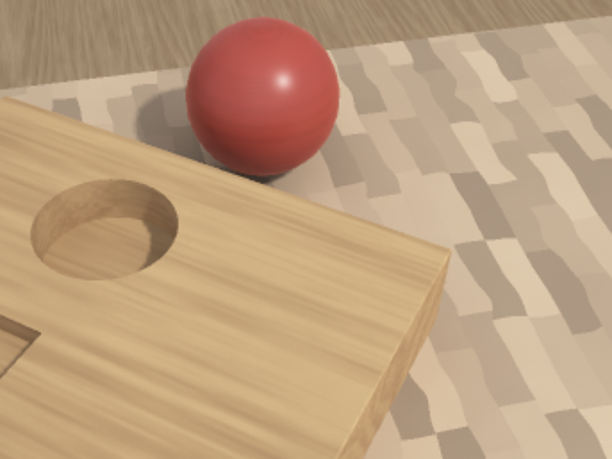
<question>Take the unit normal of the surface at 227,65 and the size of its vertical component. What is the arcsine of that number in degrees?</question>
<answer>approximately 52°</answer>
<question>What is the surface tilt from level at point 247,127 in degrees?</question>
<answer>approximately 77°</answer>
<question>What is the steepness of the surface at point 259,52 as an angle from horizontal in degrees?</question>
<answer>approximately 23°</answer>
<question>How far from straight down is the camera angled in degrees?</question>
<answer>approximately 47°</answer>
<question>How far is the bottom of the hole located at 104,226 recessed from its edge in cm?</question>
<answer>approximately 1.7 centimeters</answer>
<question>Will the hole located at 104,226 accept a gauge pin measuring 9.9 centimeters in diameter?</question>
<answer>no</answer>
